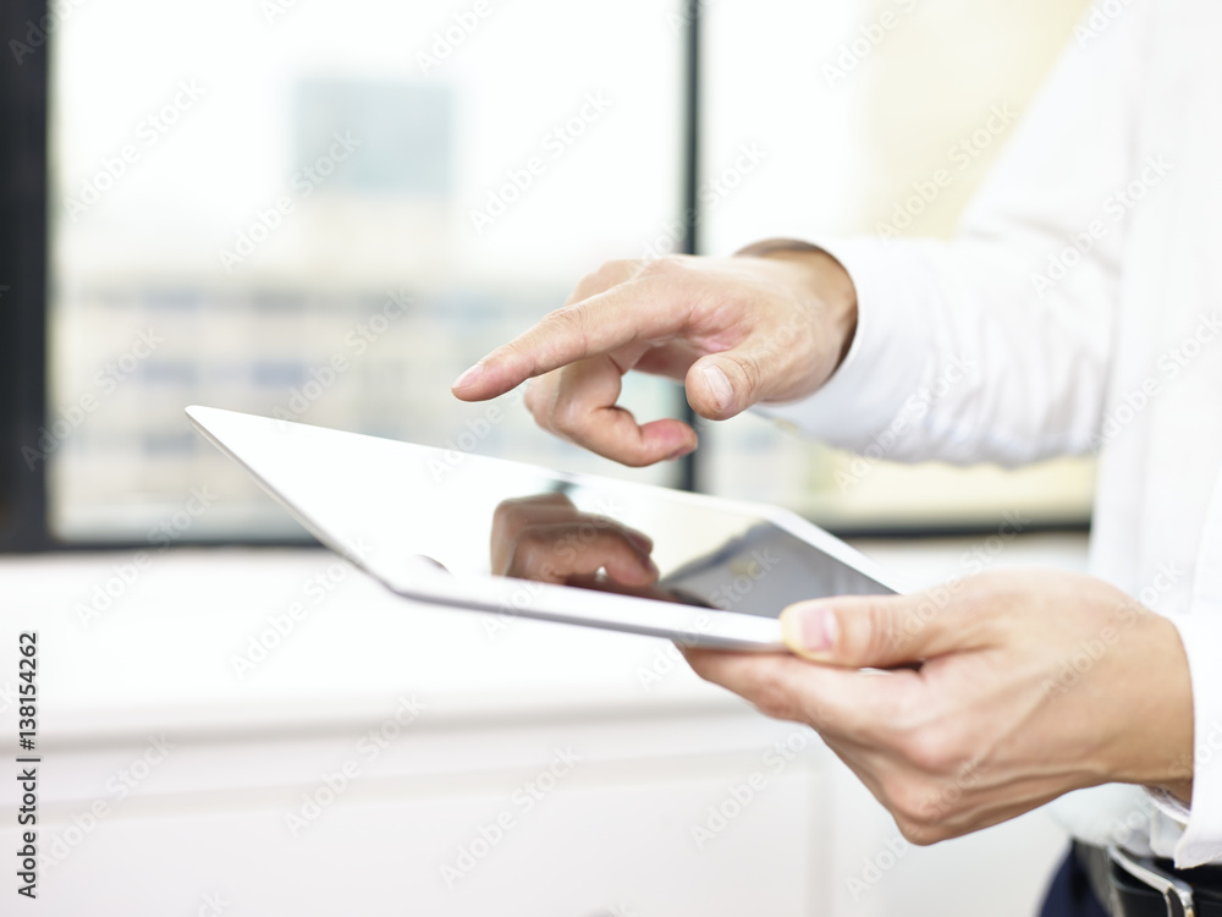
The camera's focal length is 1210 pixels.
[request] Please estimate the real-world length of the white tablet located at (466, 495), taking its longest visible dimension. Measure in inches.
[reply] approx. 9.6 inches
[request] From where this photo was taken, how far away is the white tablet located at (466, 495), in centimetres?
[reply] approx. 43.5 centimetres
